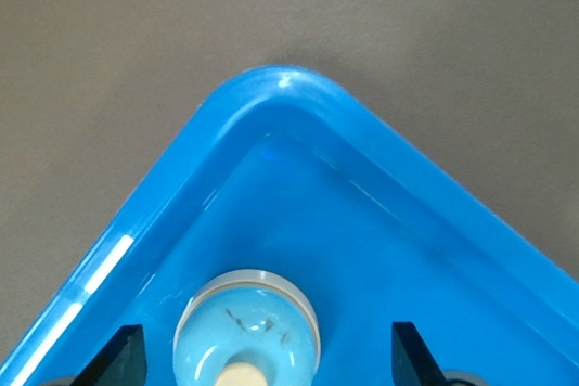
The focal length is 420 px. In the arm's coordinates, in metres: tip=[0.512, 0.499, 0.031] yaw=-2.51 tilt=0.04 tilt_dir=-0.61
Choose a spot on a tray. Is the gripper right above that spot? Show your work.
Tray: at (284, 179)
Spot straight below the gripper: (267, 331)
Offset right in the picture ≈ 0.007 m
Offset up in the picture ≈ 0.057 m
Picture right, in the arm's axes = (cos(yaw), sin(yaw)) = (cos(-2.51), sin(-2.51)) = (-0.807, -0.590)
Picture up, in the arm's axes = (-sin(yaw), cos(yaw)) = (0.590, -0.807)
Move = offset right × picture right + offset up × picture up = 0.007 × (-0.807, -0.590) + 0.057 × (0.590, -0.807) = (0.028, -0.050) m
Target = tip + move = (0.512, 0.499) + (0.028, -0.050) = (0.540, 0.449) m
Length of the move = √(0.028² + (-0.050)²) = 0.057 m
Lined up (within 0.02 m)? 0.057 ≥ 0.02, so no
